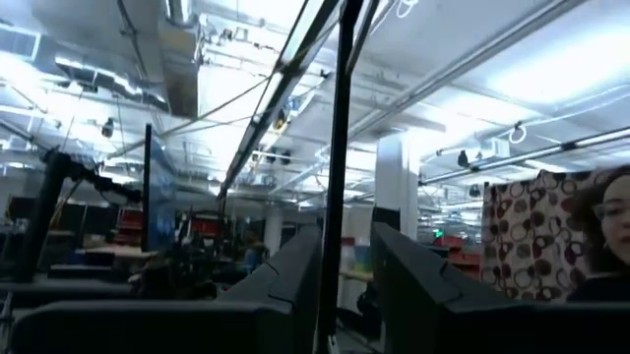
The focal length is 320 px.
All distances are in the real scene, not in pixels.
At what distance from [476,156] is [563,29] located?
218.3 cm

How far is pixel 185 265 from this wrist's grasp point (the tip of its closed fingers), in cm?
60.2

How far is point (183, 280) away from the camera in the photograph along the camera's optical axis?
24.12 inches

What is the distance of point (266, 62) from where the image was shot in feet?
9.421

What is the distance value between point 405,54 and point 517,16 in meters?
0.834

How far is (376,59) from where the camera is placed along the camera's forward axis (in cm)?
284.5

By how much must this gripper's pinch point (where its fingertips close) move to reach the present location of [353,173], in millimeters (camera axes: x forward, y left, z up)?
(4848, -549, 118)

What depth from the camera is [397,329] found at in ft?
0.272

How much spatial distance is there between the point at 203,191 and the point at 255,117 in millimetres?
1450

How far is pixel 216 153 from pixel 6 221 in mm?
2722

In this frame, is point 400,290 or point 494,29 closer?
point 400,290

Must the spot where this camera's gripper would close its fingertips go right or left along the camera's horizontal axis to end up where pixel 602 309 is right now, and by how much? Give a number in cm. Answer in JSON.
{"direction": "right", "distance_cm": 2.2}

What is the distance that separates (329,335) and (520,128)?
12.257 feet

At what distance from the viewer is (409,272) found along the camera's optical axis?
0.236 ft

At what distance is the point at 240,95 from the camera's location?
3.263 meters

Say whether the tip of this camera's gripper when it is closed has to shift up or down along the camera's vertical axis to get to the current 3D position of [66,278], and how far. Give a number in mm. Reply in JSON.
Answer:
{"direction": "down", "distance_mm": 296}

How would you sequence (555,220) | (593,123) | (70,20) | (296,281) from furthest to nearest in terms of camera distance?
1. (593,123)
2. (70,20)
3. (555,220)
4. (296,281)

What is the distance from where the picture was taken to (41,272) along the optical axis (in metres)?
1.018

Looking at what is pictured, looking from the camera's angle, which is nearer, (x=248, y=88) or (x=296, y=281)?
(x=296, y=281)

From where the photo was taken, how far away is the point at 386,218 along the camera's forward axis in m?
3.961

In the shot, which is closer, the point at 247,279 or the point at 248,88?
the point at 247,279

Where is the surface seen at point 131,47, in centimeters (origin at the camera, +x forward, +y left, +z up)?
(285.6, 168.5, 119.7)

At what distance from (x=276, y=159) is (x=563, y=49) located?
3.525m

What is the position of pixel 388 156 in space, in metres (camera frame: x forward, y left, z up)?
(4.299, -0.949, 0.312)

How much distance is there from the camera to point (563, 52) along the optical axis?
254.1 centimetres

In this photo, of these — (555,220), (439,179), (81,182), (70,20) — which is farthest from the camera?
(439,179)

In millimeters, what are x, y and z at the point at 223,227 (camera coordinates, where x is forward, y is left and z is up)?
(4305, 1267, -644)
